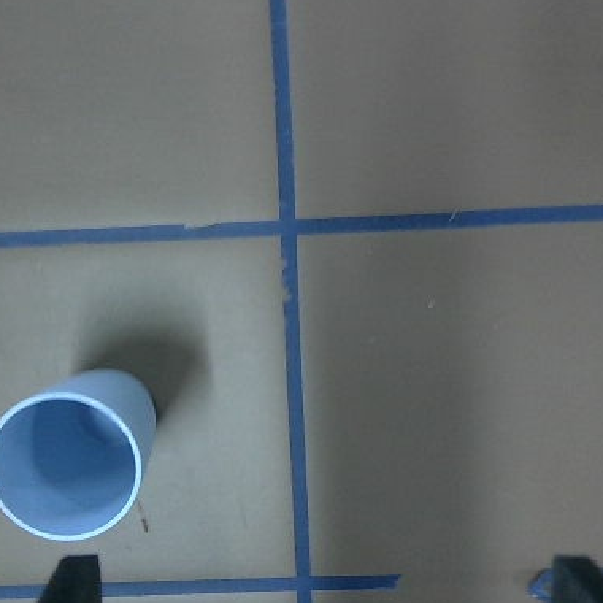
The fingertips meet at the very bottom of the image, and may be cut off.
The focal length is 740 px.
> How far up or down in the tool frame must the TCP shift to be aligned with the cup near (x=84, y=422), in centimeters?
The TCP, moving up or down in gripper coordinates to center on the cup near (x=84, y=422), needs to go 3.4 centimeters down.
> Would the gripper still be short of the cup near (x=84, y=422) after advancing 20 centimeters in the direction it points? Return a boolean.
True
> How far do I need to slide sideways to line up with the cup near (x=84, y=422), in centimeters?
11.4 centimeters left to line up with the cup near (x=84, y=422).
